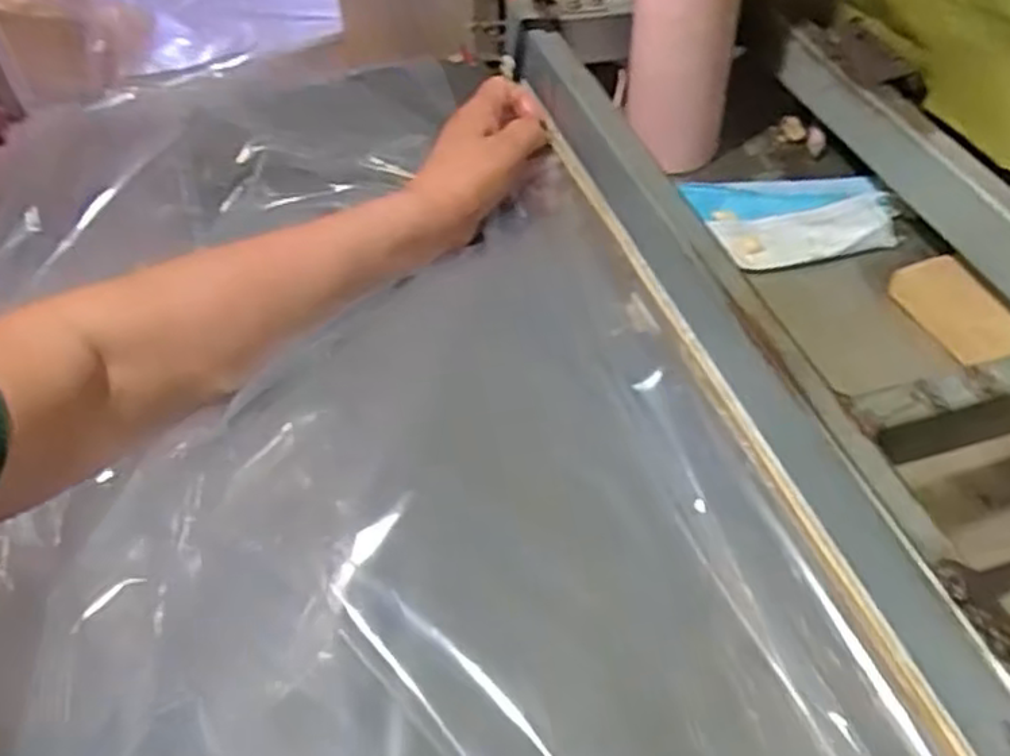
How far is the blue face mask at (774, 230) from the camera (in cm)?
57.6
